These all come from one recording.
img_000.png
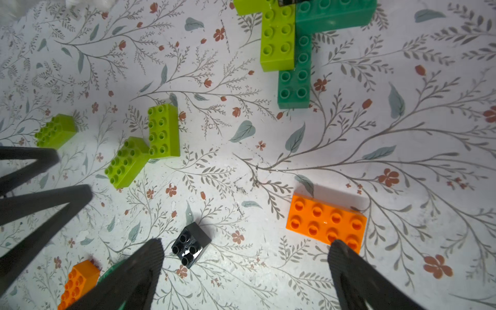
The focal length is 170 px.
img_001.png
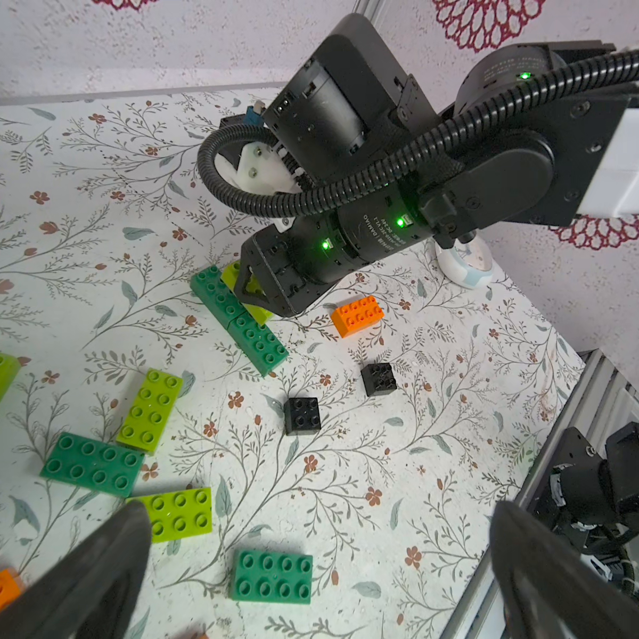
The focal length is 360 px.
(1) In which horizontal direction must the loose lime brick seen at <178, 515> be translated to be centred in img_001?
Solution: Right.
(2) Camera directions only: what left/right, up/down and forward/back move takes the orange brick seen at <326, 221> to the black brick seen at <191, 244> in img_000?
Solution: 0.138 m left, then 0.041 m down, then 0.041 m forward.
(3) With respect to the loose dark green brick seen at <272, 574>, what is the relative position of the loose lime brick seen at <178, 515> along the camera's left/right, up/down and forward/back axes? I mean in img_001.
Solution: 0.074 m left, then 0.049 m up, then 0.006 m back.
